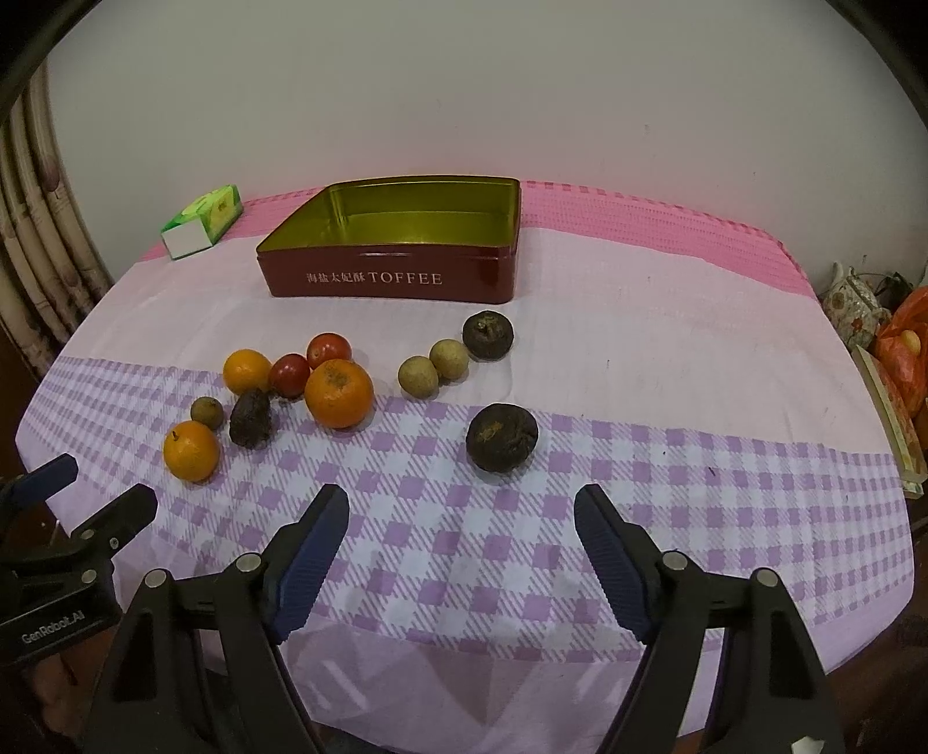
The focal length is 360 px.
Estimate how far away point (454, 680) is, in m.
0.119
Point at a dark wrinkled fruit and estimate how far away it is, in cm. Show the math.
Pixel: (504, 430)
Edge pixels: (493, 471), (510, 404)
Size in pixels = sqrt((510 - 493)**2 + (471 - 404)**2) = 69 px
Physical size ~ 3.6 cm
Distance = focal length * physical size / size in pixels = 360 * 3.6 / 69 = 18.8 cm
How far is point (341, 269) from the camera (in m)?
0.267
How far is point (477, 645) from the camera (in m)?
0.130
